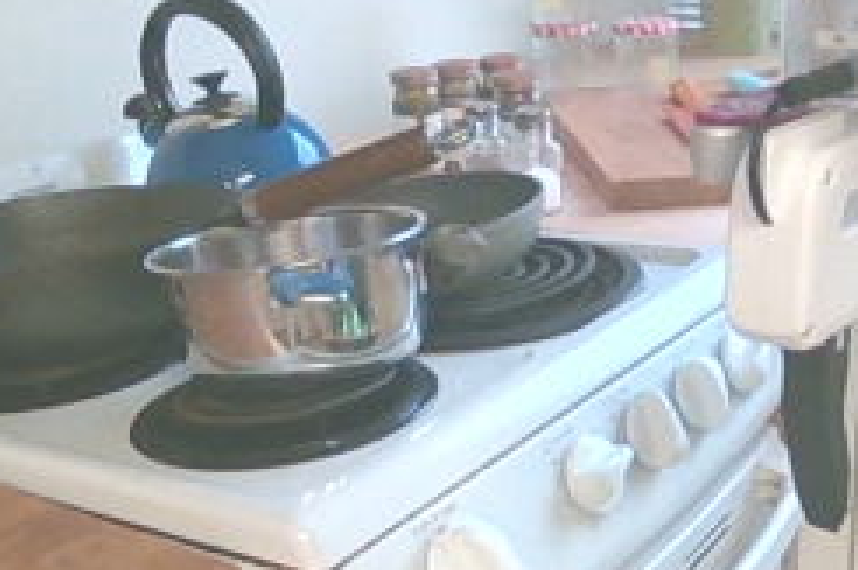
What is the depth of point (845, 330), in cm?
54.5
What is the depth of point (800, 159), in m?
0.49
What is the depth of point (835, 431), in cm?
55.9
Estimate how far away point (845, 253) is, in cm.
51.6
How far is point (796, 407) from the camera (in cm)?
56.5
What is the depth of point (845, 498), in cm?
57.7
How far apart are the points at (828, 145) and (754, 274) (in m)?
0.05
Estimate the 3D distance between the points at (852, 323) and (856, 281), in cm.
2.7
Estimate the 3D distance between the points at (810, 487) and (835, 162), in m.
0.15
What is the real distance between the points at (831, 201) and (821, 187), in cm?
1.1
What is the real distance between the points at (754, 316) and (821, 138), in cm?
6.9
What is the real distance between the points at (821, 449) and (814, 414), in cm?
1.7
